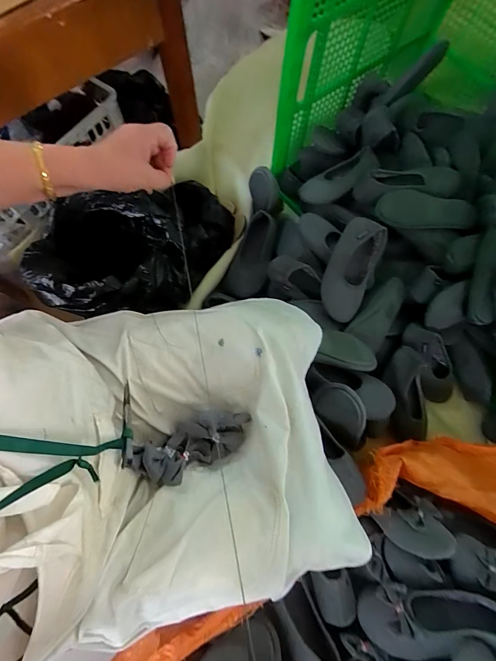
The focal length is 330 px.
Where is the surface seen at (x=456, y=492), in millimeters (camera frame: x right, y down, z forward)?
(399, 310, 629)

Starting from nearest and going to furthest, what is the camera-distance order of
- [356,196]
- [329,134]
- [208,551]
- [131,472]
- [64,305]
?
[208,551] < [131,472] < [64,305] < [356,196] < [329,134]

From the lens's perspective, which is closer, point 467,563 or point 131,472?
point 131,472

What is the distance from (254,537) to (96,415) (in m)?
0.22

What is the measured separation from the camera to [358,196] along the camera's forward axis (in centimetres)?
84.5

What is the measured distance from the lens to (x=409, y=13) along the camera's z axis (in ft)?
2.81

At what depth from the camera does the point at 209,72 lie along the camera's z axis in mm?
1154

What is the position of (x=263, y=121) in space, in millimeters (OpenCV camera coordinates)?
(51, -686, 1082)

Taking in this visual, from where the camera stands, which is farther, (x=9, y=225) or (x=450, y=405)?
(x=450, y=405)

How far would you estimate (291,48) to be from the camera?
0.69 metres

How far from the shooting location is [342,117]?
91.1 cm

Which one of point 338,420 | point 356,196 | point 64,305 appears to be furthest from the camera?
point 356,196

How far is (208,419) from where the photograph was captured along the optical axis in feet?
1.36

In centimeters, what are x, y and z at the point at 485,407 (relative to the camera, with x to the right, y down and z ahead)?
(60.3, 19.5, 83.5)

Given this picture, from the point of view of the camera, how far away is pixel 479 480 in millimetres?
648

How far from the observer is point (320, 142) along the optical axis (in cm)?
91.5

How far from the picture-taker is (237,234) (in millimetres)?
863

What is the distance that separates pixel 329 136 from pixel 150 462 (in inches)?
37.62

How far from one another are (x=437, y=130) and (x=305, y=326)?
847mm

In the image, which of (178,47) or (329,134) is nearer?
(178,47)

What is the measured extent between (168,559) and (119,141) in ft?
1.55

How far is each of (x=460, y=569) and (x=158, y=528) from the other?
1.852ft

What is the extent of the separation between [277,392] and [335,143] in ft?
2.65
